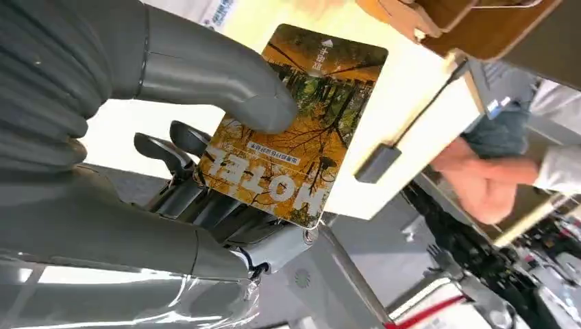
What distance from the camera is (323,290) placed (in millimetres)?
1345

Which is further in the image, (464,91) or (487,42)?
(464,91)

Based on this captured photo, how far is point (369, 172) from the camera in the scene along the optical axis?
499 millimetres

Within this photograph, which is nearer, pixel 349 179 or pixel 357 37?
pixel 357 37

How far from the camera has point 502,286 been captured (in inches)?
62.24

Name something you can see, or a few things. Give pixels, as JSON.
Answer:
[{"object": "orange-and-gold autumn-leaf card", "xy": [296, 131]}]

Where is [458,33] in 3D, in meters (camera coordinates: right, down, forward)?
(0.103, -0.082, 0.181)

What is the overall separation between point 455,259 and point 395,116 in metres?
1.701

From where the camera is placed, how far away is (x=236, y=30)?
0.250 m

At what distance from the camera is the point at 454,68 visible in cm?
44.7

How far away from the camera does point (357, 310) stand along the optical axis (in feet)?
4.201

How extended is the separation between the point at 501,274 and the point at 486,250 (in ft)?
0.704

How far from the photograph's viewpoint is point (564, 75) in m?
0.257

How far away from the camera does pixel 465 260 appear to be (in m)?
1.761

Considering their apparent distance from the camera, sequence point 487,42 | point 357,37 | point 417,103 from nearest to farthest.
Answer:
point 487,42 → point 357,37 → point 417,103

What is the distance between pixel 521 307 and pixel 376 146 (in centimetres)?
163.0

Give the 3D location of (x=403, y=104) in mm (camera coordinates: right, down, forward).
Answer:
(172, -95, 450)

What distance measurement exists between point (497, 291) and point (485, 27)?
6.155 ft
